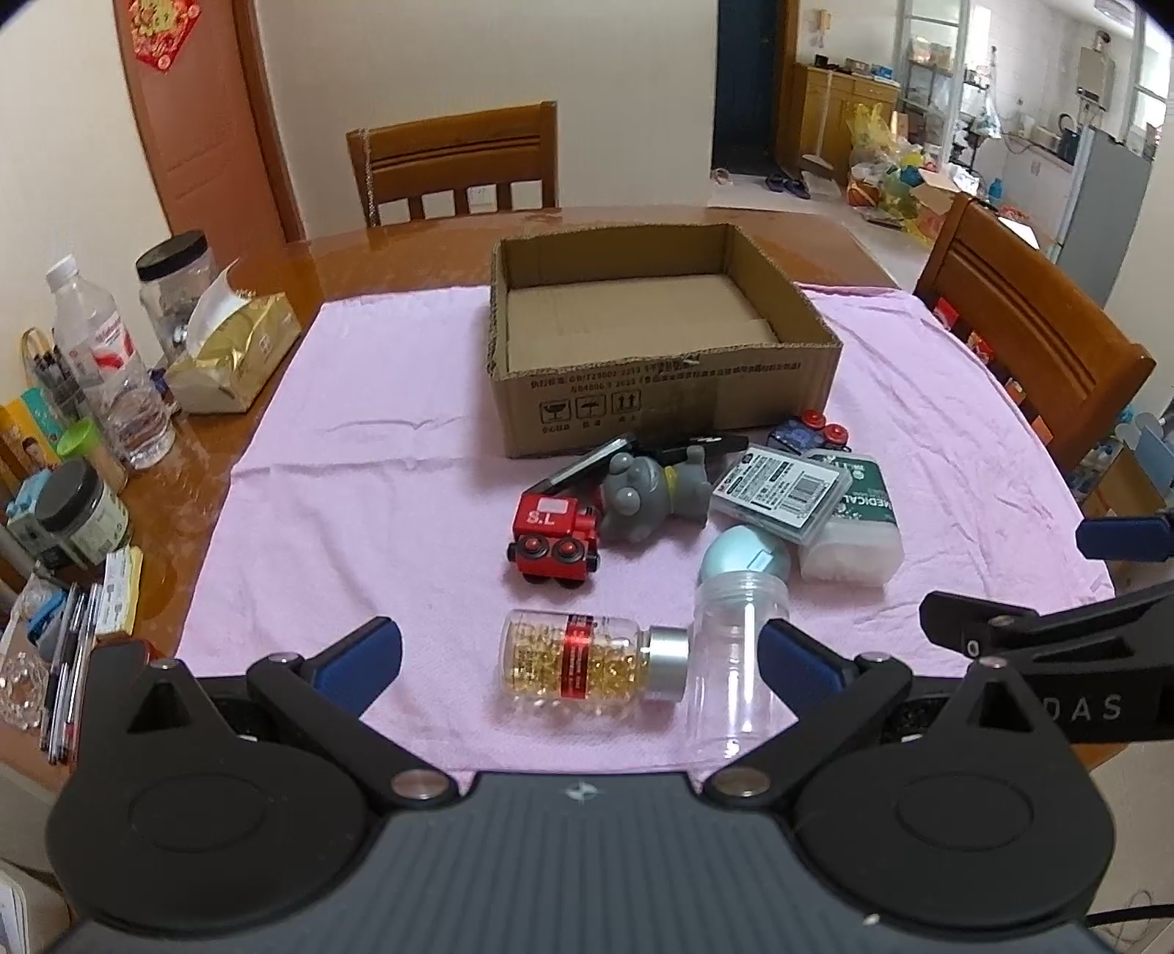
Let's figure out how wide the red toy train near (556, 541) is. Answer in a sentence.
Answer: The span of the red toy train near (556, 541) from edge to edge is 0.050 meters.
What is the Euclidean distance between the cardboard box near (646, 329) and the red toy train near (556, 541)? Answer in a sentence.
Answer: A straight line from the cardboard box near (646, 329) to the red toy train near (556, 541) would be 0.250 meters long.
Of the two, the pink cloth near (373, 494) and the red toy train near (556, 541), which one is farther back? Answer in a sentence.
Answer: In terms of distance to the camera, between the pink cloth near (373, 494) and the red toy train near (556, 541) the larger belongs to the pink cloth.
i need the depth for the gold tissue pack near (242, 352)
Answer in a sentence.
Answer: The camera sees the gold tissue pack near (242, 352) at a depth of 0.432 meters.
